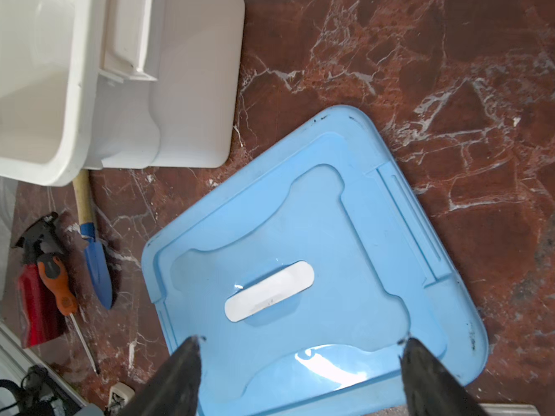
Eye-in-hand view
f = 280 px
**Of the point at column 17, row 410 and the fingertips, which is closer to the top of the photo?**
The fingertips

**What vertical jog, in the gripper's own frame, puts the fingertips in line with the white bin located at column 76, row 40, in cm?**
Up: 8.6 cm

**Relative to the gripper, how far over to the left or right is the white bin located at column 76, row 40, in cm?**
Left: 12.5 cm

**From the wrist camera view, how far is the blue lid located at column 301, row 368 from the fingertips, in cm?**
Approx. 21.3 cm

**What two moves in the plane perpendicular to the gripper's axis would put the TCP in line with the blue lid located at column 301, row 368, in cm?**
Right: 0.6 cm, then down: 18.2 cm

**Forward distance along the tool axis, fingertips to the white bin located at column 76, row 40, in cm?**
Approx. 12.1 cm

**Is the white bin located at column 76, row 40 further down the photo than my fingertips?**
No

